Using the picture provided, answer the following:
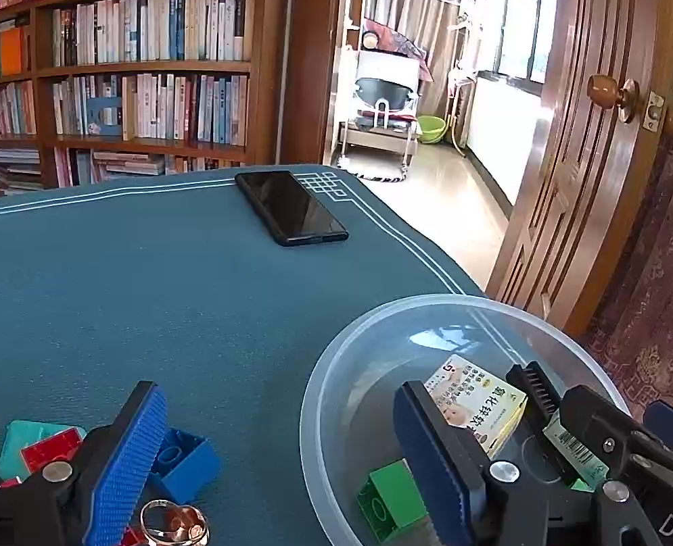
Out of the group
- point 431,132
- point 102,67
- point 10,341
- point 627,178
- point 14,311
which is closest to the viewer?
point 10,341

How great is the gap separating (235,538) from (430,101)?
4.880 m

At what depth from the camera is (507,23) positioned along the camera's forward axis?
3.278 meters

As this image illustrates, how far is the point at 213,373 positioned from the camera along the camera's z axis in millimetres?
248

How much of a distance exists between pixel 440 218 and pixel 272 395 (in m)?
2.513

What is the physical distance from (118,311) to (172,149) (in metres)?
0.989

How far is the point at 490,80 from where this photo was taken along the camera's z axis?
3.721 meters

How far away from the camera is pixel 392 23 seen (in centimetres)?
412.9

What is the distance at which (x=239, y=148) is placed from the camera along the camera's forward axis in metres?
1.123

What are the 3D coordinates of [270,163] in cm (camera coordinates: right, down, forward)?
(-19.6, -33.8, 123.4)

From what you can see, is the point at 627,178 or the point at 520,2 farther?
the point at 520,2

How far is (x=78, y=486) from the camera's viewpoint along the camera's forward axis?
6.1cm

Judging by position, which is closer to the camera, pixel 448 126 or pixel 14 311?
pixel 14 311

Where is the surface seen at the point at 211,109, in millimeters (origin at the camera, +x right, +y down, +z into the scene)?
(-346, -473, 1086)

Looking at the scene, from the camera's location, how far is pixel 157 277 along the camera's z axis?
1.048 ft

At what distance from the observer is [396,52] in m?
4.259

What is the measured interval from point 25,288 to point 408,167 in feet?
11.285
